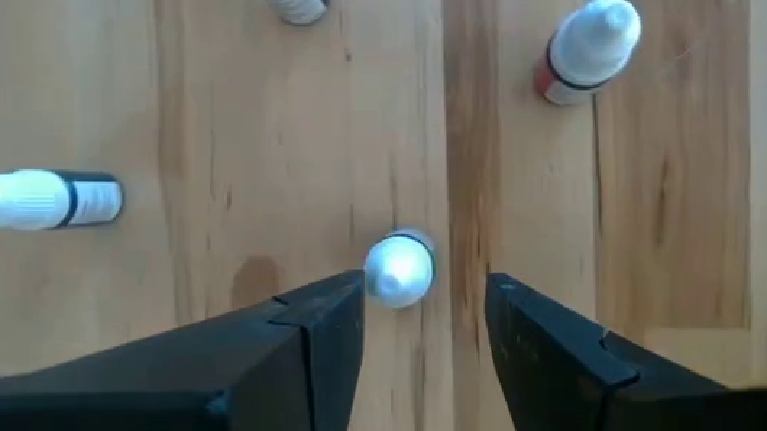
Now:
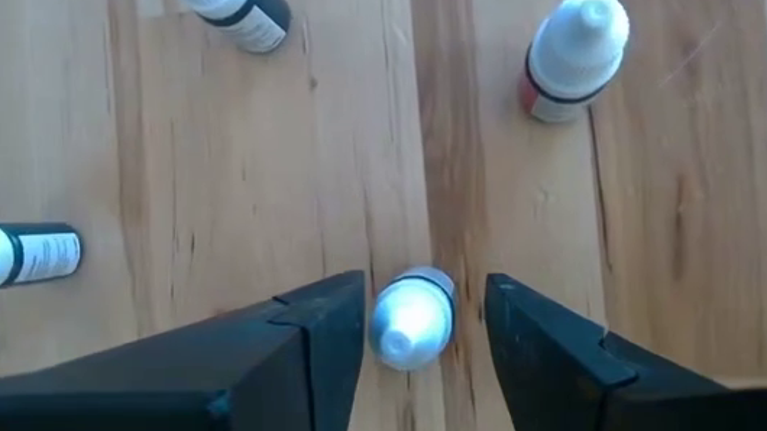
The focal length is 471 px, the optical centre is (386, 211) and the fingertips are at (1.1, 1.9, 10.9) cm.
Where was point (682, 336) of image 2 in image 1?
[657, 293]
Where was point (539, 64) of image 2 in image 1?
[560, 55]
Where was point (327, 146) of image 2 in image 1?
[359, 116]
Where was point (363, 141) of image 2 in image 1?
[392, 113]
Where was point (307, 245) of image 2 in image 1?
[336, 203]
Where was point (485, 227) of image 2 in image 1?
[497, 194]
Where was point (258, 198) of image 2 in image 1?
[291, 160]
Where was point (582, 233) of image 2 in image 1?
[580, 203]
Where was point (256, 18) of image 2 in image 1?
out of view
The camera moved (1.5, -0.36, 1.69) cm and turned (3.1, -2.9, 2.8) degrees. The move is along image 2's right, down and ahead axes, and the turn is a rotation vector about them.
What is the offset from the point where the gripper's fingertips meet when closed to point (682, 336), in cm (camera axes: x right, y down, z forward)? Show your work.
Match in image 1: (657, 293)
Lens distortion: small
Without the rotation = (657, 293) rotated by (-3.1, 2.9, -2.8) degrees = (697, 308)
Shift in y = 308 - 336 = -28 px
Pixels from centre = 308 - 211 = 97 px
Depth = (focal length * move down - pixels from centre * move ahead) / shift = (471 * (-0.36) - 97 * 1.69) / (-28) = (-169.56 - 163.93) / (-28) = -333.49 / (-28) = 11.9 cm
Right of the camera = (x - centre x) * depth / focal length = (682 - 386) * 11.9 / 471 = 7.5 cm
Down from the camera = (y - centre y) * depth / focal length = (336 - 211) * 11.9 / 471 = 3.2 cm
From the fingertips = (right, down, depth) - fingertips = (7.5, 3.2, 11.9) - (1.1, 1.9, 10.9) = (6.4, 1.3, 1.0) cm
Between the fingers? no
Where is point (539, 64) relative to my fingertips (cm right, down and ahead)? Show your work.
Match in image 1: (560, 55)
Lens distortion: small
Without the rotation = (560, 55) rotated by (-3.1, 2.9, -2.8) degrees = (577, 71)
Shift in x = 577 - 539 = 38 px
Pixels from centre = 577 - 386 = 191 px
Depth = (focal length * move right - pixels from centre * move ahead) / shift = (471 * 1.5 - 191 * 1.69) / 38 = (706.5 - 322.79) / 38 = 383.71 / 38 = 10.1 cm
Right of the camera = (x - centre x) * depth / focal length = (539 - 386) * 10.1 / 471 = 3.3 cm
Down from the camera = (y - centre y) * depth / focal length = (64 - 211) * 10.1 / 471 = -3.2 cm
From the fingertips = (right, down, depth) - fingertips = (3.3, -3.2, 10.1) - (1.1, 1.9, 10.9) = (2.2, -5.1, -0.8) cm
Between the fingers? no
